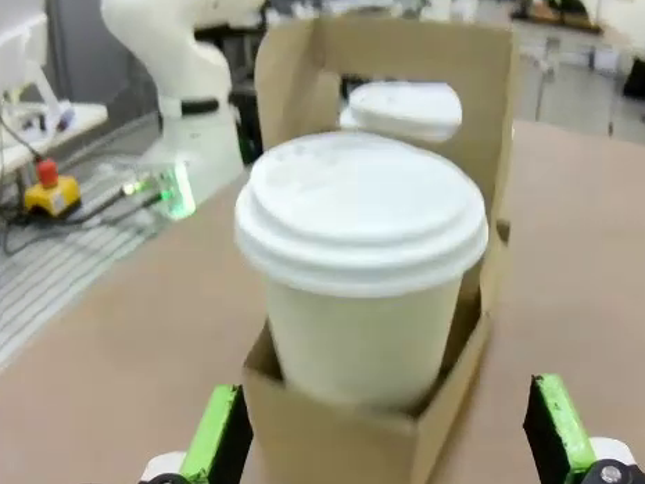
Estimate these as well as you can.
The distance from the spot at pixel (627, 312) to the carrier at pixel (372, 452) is 0.277 meters.
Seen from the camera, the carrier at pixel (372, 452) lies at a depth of 0.204 meters.
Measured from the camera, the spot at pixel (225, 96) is 0.719 meters away.
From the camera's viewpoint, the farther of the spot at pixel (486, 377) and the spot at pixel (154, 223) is the spot at pixel (154, 223).
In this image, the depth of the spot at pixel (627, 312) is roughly 0.358 meters.
